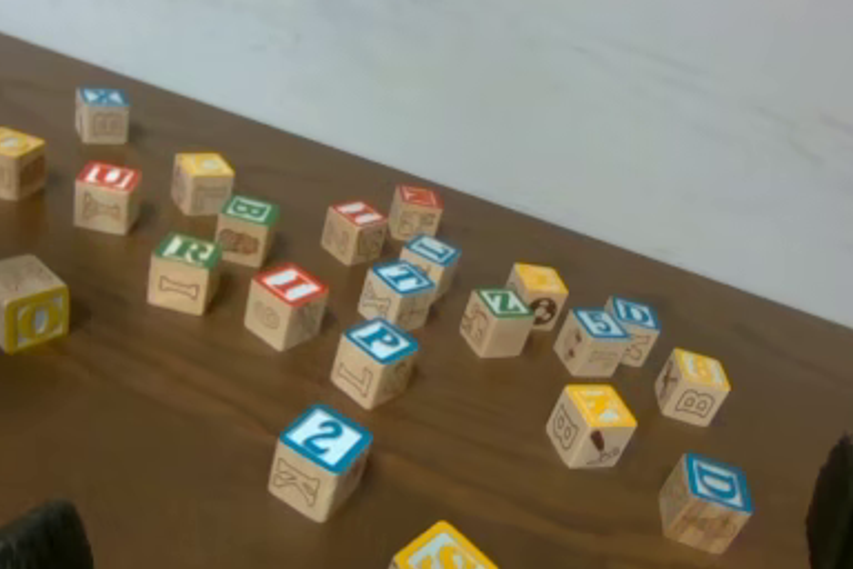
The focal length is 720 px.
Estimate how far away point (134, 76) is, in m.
0.63
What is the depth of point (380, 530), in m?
0.30
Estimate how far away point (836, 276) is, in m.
0.58
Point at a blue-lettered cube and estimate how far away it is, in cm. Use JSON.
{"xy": [707, 507], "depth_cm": 32.8}
